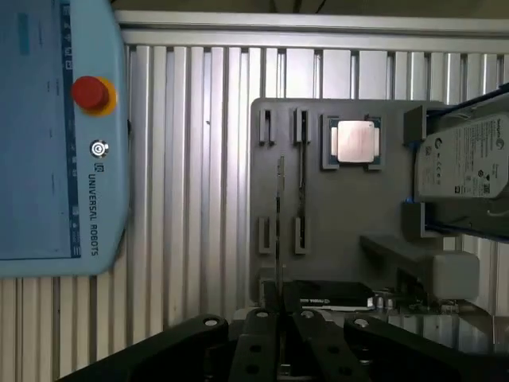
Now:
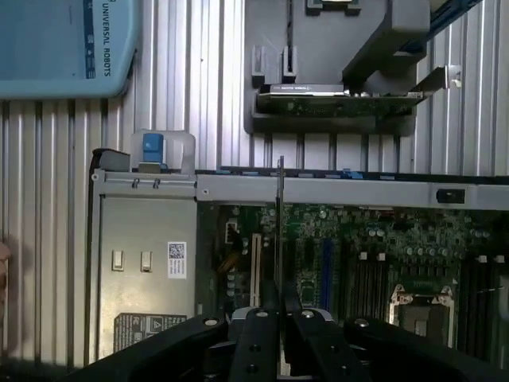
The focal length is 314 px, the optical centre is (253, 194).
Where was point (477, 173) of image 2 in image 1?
out of view
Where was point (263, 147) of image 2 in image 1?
hidden
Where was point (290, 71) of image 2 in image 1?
[303, 247]
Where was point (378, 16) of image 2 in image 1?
[402, 174]
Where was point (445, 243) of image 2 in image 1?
out of view
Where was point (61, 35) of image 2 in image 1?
[43, 207]
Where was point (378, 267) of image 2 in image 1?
out of view
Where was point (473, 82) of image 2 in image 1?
hidden
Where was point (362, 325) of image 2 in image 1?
on the gripper
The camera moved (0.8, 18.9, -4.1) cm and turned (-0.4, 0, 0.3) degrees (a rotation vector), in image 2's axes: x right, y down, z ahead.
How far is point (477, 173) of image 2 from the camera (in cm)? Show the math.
In image 1: out of view, so can't triangulate
Estimated depth: about 38.6 cm
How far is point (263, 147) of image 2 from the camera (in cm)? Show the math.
In image 1: hidden, so can't triangulate
Estimated depth: about 38.2 cm
